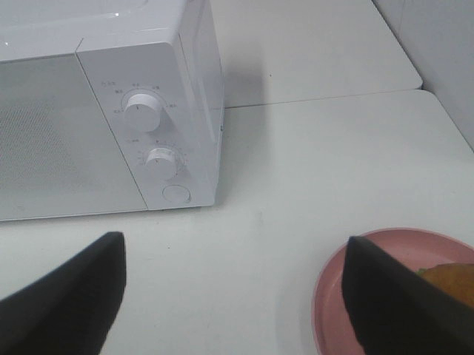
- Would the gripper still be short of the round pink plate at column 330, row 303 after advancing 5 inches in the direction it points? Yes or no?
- yes
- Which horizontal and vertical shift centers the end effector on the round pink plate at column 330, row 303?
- right by 4.0 inches / down by 7.9 inches
